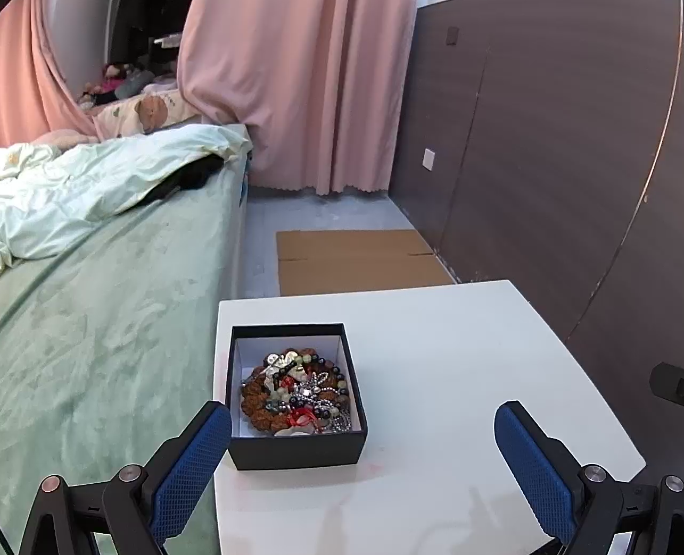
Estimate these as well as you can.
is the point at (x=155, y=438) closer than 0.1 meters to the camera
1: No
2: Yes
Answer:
1
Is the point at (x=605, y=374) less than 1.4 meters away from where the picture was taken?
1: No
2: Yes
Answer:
2
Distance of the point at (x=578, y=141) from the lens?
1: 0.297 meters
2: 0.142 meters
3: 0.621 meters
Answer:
3
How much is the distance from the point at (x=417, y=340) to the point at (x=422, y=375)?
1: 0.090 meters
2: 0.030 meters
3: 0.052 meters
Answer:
3
